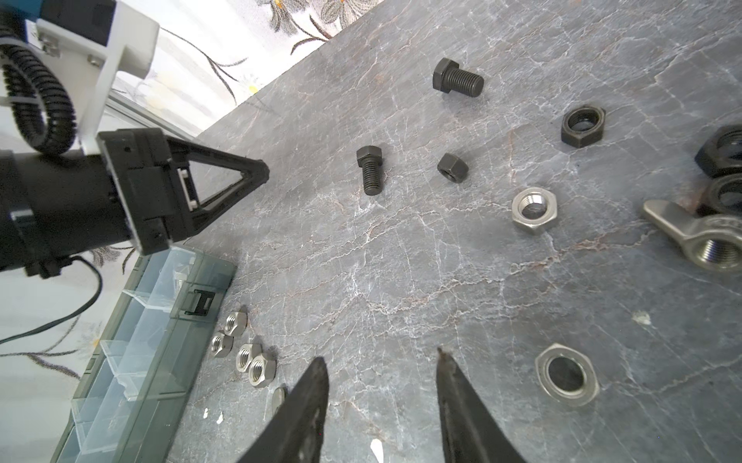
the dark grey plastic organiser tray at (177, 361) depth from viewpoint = 0.293 m
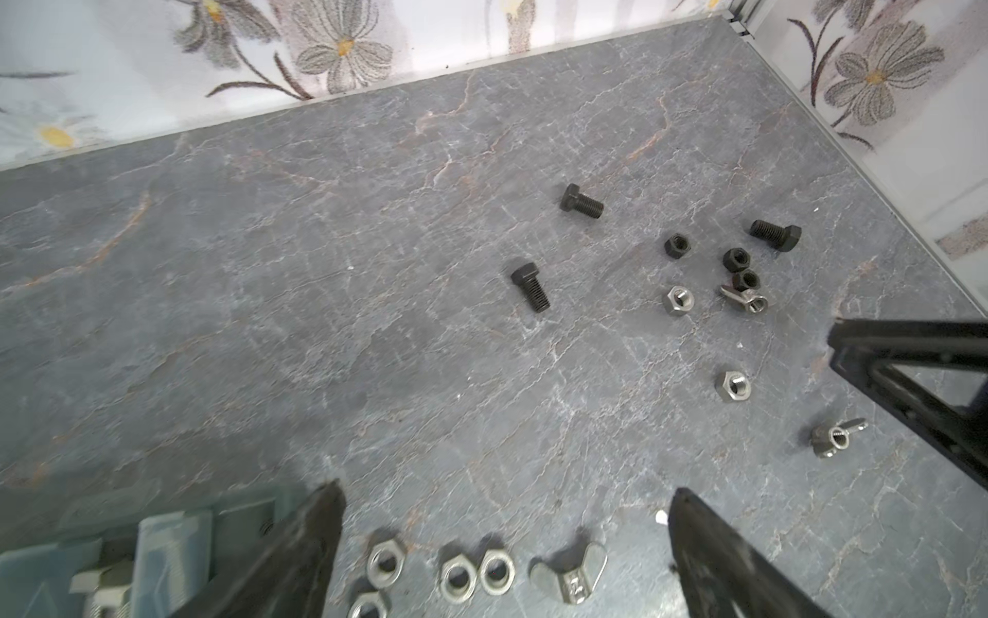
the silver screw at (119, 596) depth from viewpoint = 0.192 m
